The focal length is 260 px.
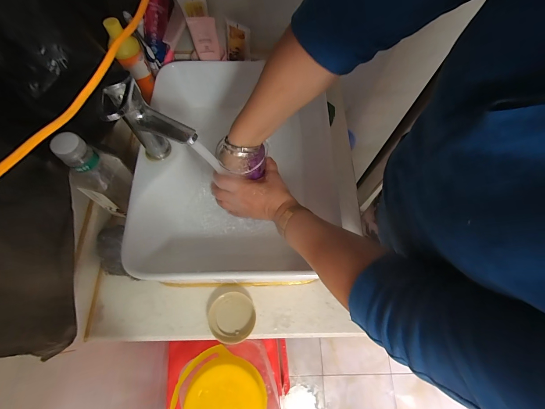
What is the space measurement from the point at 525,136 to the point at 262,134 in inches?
12.03

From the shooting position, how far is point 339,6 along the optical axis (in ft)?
0.801

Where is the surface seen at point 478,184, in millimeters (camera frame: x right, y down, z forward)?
(120, -11, 154)

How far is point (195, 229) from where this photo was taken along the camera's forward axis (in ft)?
1.666

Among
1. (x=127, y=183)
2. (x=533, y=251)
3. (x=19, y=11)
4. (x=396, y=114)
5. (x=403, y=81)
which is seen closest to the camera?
(x=533, y=251)

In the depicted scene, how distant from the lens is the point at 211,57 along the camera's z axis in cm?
58.4

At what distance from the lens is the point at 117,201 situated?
0.455 metres

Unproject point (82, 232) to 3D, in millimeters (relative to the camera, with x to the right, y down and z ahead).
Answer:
(-348, 52, 482)

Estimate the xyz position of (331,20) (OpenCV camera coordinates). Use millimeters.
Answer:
(57, -178, 256)

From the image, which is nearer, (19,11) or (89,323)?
(19,11)

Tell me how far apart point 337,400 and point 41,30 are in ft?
4.007

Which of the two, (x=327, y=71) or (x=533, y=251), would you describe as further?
(x=327, y=71)

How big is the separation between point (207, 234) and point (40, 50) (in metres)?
0.347

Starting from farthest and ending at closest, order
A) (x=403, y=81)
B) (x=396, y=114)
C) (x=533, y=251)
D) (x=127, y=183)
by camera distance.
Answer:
1. (x=396, y=114)
2. (x=403, y=81)
3. (x=127, y=183)
4. (x=533, y=251)

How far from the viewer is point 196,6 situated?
1.718 ft

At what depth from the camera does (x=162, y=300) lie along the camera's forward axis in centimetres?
48.5

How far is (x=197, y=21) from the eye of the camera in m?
0.511

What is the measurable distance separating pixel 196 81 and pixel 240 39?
13.8 centimetres

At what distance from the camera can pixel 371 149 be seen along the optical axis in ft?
3.391

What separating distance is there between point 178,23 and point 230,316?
595 millimetres

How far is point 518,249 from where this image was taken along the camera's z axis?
0.435 feet

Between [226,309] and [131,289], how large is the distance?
0.178 metres

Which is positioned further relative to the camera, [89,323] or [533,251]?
[89,323]
